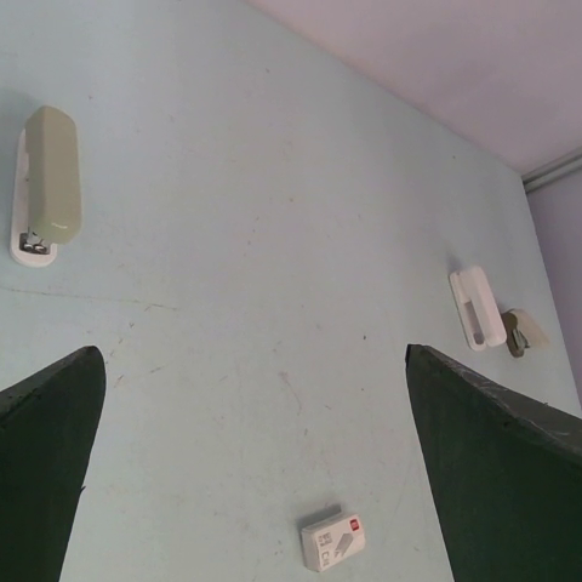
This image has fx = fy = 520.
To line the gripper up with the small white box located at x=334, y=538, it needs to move 6.1 cm to the right.
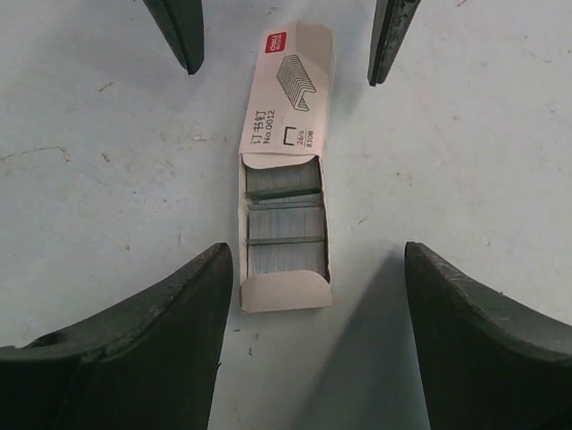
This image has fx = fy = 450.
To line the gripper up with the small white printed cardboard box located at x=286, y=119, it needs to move 1.1 cm to the left.
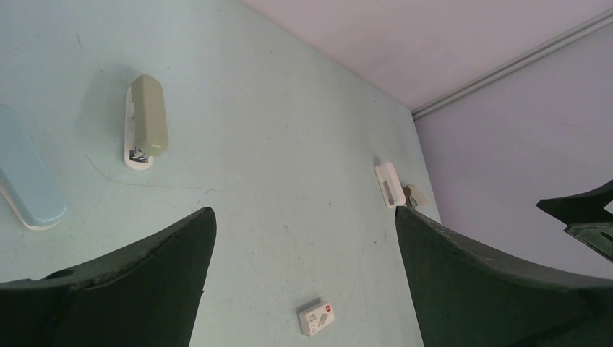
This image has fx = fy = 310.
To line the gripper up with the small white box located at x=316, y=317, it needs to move 1.3 cm to the right.
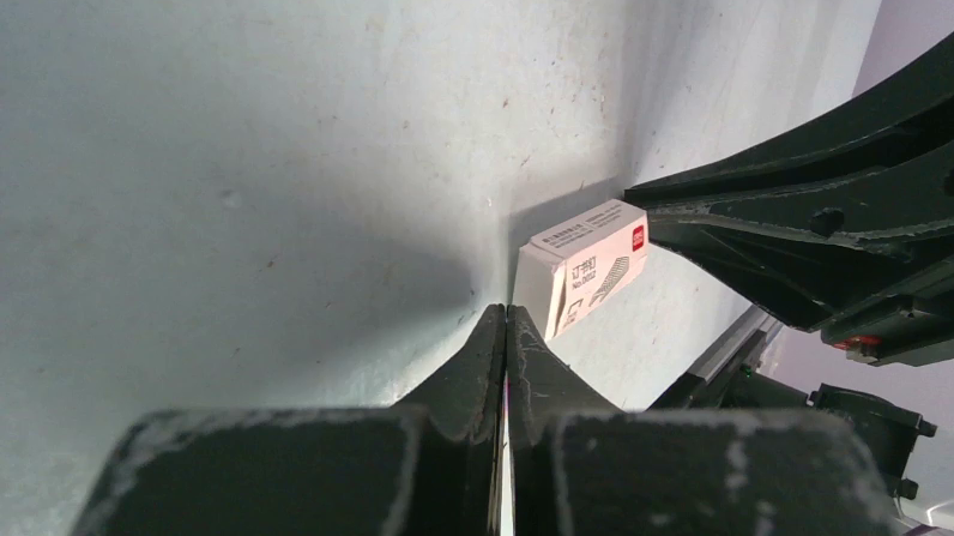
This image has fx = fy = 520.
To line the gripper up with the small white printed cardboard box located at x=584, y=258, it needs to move 2.4 cm to the right.
